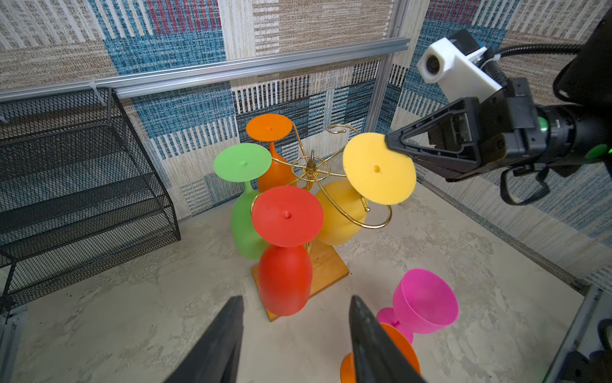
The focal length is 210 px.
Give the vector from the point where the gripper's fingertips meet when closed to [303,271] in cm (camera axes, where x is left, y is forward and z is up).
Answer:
(-1.3, 18.2, -5.2)

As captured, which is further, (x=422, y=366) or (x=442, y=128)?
(x=422, y=366)

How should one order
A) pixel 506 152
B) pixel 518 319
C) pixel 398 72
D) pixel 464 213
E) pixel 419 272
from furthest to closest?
pixel 398 72 → pixel 464 213 → pixel 518 319 → pixel 419 272 → pixel 506 152

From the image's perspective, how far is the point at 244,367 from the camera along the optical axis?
16.11 inches

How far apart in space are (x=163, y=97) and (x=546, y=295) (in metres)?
0.986

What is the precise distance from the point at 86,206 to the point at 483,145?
2.348 feet

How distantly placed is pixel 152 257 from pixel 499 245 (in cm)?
95.2

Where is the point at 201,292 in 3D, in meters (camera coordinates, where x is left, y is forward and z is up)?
(0.216, 0.504, -0.236)

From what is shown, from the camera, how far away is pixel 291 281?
10.62 inches

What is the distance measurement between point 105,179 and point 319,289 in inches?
21.79

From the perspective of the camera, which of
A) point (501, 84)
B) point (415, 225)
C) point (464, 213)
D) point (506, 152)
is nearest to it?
point (506, 152)

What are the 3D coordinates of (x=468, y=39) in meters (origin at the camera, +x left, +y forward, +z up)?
(-0.184, 0.225, 0.143)

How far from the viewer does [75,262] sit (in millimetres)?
516

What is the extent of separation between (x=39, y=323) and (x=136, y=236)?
0.227m

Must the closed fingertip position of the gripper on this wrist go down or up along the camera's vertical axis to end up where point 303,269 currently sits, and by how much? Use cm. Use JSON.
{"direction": "down", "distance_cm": 5.0}

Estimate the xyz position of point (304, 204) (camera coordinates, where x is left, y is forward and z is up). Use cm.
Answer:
(-1.2, 23.8, -1.9)

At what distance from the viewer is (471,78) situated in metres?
0.219

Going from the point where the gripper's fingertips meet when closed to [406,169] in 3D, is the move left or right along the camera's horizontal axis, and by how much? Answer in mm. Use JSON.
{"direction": "right", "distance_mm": 112}

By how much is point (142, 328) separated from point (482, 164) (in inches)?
24.84

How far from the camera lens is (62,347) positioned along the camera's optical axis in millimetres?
430

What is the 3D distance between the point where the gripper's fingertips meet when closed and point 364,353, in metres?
0.032

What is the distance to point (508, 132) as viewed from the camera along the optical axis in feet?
0.585

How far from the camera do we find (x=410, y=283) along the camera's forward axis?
390 millimetres

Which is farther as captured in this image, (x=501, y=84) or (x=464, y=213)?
(x=464, y=213)

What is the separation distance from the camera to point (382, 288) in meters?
0.515

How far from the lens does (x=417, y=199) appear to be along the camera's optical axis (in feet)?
2.369

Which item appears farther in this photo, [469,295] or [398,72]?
[398,72]
